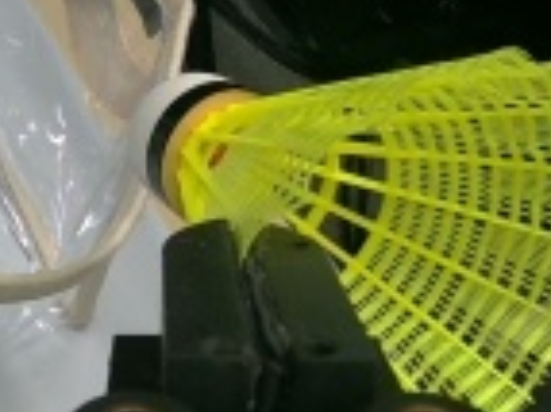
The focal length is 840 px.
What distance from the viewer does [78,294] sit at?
0.379m

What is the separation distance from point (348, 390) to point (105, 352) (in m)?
0.330

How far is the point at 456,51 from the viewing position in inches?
75.35

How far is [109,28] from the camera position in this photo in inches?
11.03

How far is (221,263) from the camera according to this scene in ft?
0.326

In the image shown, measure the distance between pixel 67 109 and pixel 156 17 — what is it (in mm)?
235

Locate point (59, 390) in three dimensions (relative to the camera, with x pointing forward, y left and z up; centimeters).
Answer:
(36.9, 9.8, -8.4)

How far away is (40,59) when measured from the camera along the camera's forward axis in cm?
49.0

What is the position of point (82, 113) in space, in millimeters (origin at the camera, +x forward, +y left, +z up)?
(478, 112, 53)

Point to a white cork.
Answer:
(171, 136)

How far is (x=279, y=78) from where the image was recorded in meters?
1.687

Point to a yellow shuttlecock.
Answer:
[402,194]

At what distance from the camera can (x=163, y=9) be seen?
0.789ft

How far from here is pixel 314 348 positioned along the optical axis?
0.080 m
